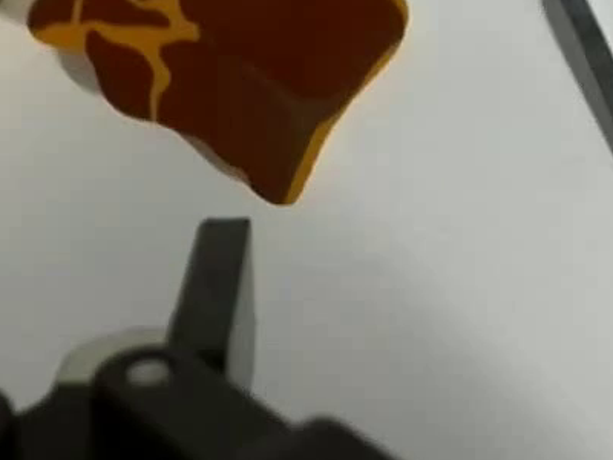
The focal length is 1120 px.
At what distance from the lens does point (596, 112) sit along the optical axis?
0.29 meters

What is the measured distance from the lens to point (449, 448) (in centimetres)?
32.2

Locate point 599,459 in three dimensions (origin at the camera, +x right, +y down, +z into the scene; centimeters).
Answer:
(8.3, 6.5, 32.4)

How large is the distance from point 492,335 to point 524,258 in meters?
0.02

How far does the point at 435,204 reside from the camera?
30.1 centimetres

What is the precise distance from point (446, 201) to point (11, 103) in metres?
0.12

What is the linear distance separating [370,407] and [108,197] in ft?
0.30

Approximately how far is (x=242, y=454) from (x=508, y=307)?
221 millimetres

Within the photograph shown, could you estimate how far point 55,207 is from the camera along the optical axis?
300mm

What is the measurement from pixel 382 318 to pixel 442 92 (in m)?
0.06

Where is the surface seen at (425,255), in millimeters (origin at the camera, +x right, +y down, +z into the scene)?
(32, 7, 305)

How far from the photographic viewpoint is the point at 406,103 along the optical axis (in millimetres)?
293

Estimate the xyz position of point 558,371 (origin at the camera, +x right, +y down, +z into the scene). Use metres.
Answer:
(0.070, 0.039, 0.316)

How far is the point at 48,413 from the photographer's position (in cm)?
12.1

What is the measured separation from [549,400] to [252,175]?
4.21 inches

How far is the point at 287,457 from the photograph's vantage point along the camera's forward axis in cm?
9.7

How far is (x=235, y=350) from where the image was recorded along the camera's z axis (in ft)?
0.44

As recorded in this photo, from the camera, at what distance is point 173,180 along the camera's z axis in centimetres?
29.9
